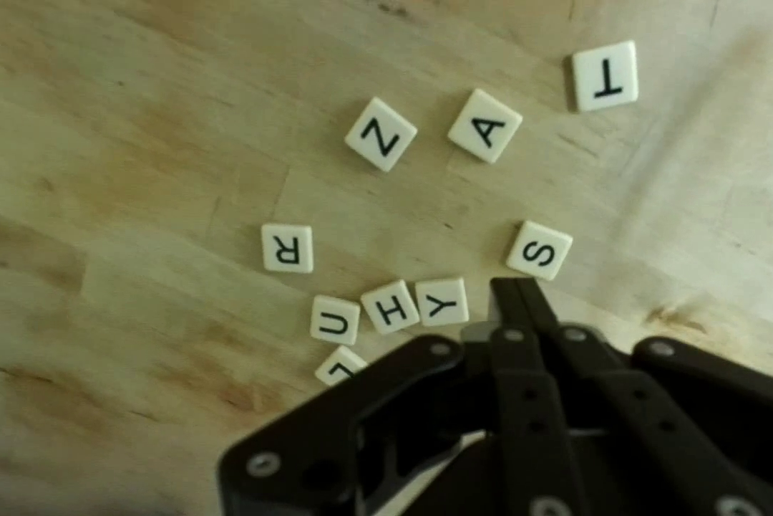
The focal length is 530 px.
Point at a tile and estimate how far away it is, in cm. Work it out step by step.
Pixel: (486, 126)
Edge pixels: (469, 151), (500, 103)
Size in pixels = sqrt((500 - 469)^2 + (151 - 103)^2) = 57 px
Actual size ≈ 1.9 cm
Distance from the camera = focal length * actual size / size in pixels = 530 * 1.9 / 57 = 17.7 cm
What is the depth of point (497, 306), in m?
0.150
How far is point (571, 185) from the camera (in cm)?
18.6
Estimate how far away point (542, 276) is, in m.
0.201
